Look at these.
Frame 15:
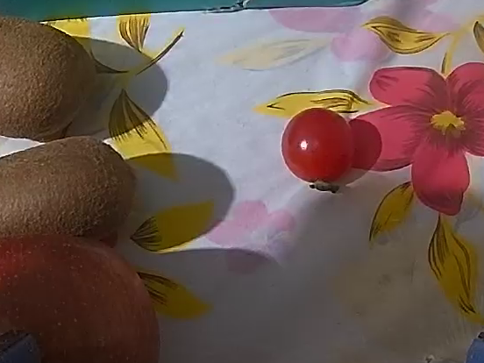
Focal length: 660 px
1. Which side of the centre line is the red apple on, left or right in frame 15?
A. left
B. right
A
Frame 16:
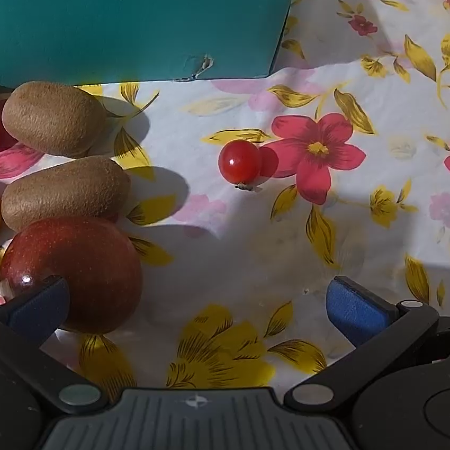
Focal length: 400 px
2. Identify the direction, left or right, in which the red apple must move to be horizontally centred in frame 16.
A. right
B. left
A
